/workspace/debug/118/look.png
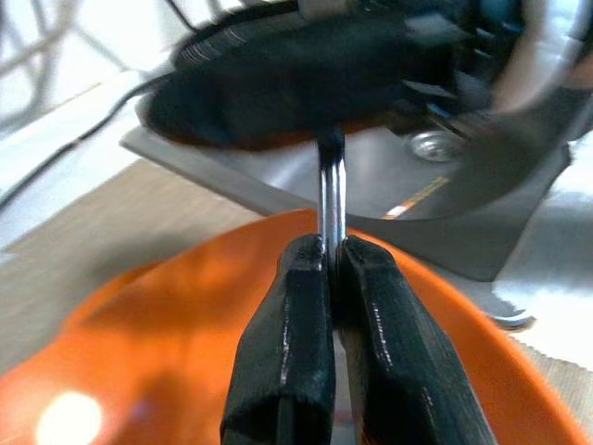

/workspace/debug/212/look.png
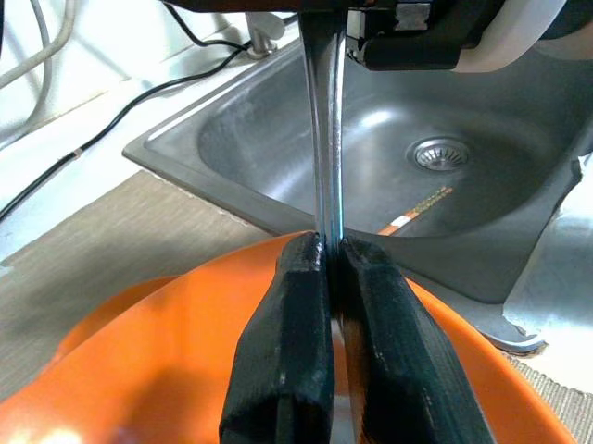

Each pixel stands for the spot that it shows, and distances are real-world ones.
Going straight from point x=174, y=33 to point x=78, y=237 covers 32.0cm.
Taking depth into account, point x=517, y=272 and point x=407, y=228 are 29.1cm apart.
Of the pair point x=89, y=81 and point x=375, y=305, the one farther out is point x=89, y=81.
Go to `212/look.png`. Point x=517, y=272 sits 22.0cm from the camera.
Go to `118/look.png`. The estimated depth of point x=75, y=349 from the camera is 16.7cm.
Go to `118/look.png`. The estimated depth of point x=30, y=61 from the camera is 38.6cm.
